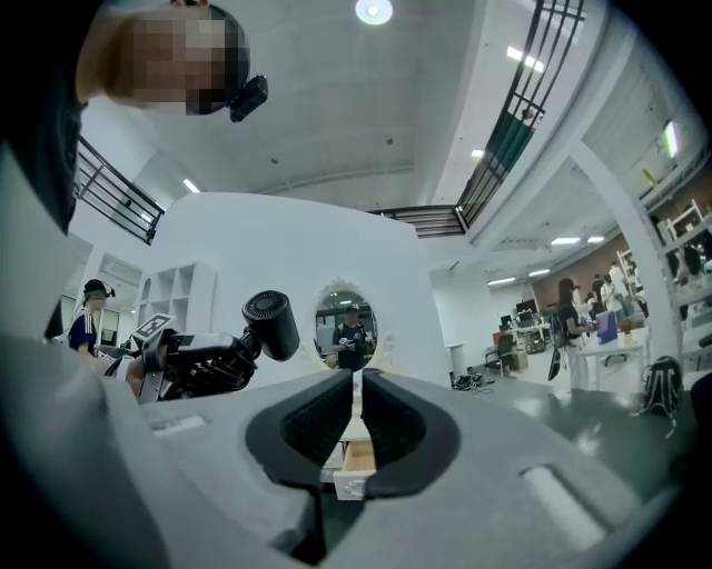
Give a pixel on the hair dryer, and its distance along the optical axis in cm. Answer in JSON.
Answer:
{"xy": [270, 322], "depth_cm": 23.4}

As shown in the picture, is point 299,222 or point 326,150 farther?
point 326,150

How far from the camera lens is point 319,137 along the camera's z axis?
11.049 ft

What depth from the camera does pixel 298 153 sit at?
371.9 centimetres

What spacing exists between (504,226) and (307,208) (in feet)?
9.601

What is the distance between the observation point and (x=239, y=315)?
1.215 metres

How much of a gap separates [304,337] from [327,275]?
492 millimetres

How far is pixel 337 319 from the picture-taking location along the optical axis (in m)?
1.185

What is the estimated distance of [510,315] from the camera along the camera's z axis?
454.0 centimetres

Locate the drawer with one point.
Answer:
(355, 456)

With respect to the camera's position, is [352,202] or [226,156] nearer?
[226,156]

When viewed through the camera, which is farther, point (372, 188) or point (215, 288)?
point (372, 188)

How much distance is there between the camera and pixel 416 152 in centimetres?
396.6

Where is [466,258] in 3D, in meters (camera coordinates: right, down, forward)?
(2.297, -0.554, 3.142)

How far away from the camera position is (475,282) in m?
4.138

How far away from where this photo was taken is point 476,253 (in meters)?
3.001

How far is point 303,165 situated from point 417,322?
5.158 meters

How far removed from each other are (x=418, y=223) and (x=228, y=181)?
18.266ft

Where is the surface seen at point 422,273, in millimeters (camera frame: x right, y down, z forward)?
(504, -84, 1255)
